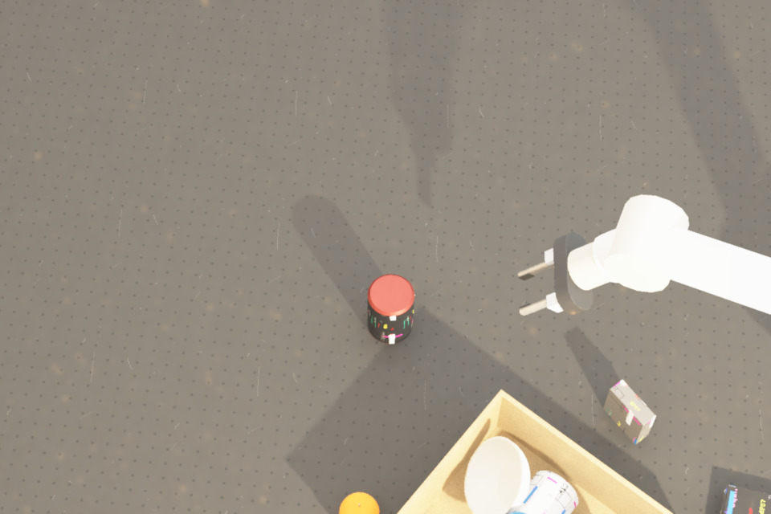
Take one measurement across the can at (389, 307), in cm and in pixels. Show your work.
Actual size ≈ 7.0 cm
Opposite edges: (368, 307), (413, 309)
Size in the image = √((413 − 368)² + (309 − 307)²) = 45 px
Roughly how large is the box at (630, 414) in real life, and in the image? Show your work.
Actual size ≈ 9.1 cm
Opposite edges: (609, 390), (648, 433)
Size in the image = √((648 − 609)² + (433 − 390)²) = 58 px
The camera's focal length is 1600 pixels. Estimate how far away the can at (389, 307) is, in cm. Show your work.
Distance from the camera = focal length × actual size / size in the image = 1600 × 7.0 / 45 = 248.9 cm
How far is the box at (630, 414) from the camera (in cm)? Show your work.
Distance from the camera = focal length × actual size / size in the image = 1600 × 9.1 / 58 = 251.0 cm
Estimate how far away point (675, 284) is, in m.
2.654
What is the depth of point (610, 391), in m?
2.480
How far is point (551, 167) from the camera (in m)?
2.759
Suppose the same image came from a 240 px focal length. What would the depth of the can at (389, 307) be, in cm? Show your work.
Distance from the camera = focal length × actual size / size in the image = 240 × 7.0 / 45 = 37.3 cm
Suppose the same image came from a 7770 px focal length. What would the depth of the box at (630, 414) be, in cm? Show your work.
Distance from the camera = focal length × actual size / size in the image = 7770 × 9.1 / 58 = 1219.1 cm
